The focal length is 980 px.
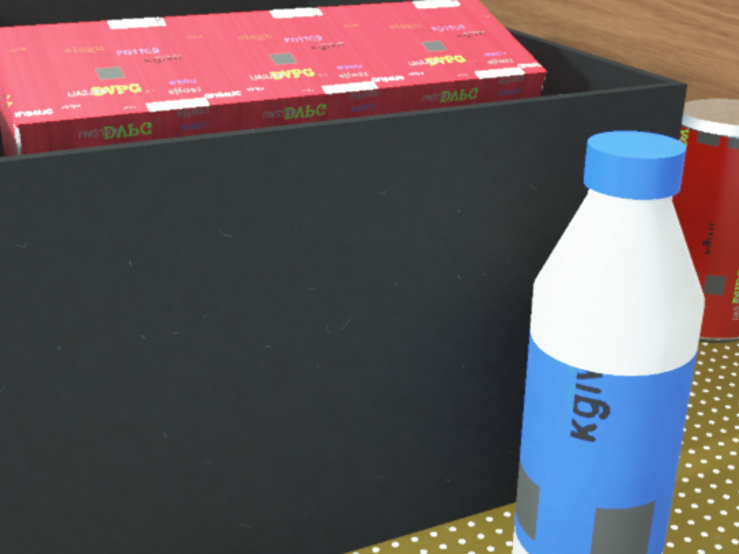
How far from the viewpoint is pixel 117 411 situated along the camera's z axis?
31.6 cm

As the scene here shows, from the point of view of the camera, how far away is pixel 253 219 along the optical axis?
1.019 feet

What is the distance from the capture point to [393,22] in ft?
1.339

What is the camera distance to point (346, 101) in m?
0.365

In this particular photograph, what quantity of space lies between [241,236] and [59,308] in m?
0.059

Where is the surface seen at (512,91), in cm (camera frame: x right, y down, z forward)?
(5.7, -7.4, 39.5)

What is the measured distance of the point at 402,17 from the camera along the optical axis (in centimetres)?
41.3

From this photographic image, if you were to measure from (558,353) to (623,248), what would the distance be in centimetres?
4.0

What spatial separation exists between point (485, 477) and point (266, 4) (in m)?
0.399

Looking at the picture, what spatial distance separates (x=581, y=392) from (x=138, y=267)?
0.476 feet

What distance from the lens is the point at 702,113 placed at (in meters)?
0.515

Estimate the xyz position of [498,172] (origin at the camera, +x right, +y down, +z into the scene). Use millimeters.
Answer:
(45, -36, 343)

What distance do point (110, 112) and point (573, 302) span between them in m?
0.164

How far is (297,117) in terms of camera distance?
36.1 cm

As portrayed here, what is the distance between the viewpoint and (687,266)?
31.1 cm

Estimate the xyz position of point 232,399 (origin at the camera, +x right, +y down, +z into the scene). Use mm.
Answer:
(-46, 41, 332)

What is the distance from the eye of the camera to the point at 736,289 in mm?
523
